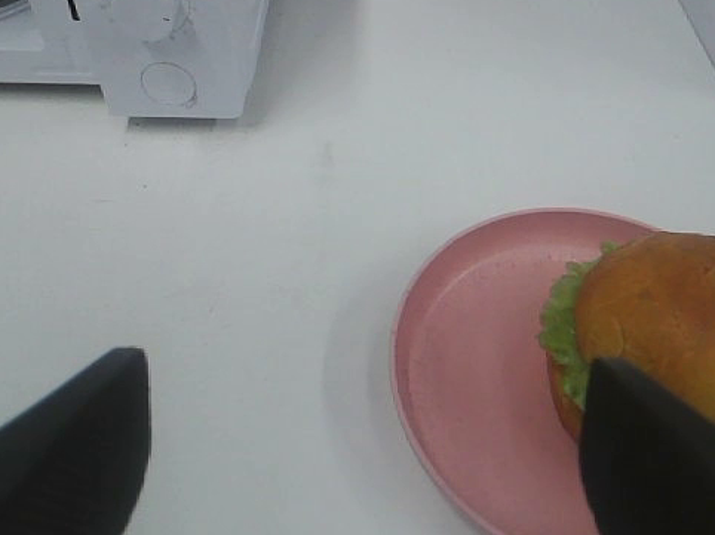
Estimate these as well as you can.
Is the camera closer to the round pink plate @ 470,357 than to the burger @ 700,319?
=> No
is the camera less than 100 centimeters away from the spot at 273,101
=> Yes
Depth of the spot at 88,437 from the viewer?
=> ~0.099 meters
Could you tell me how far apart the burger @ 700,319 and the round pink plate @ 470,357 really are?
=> ~0.126 meters
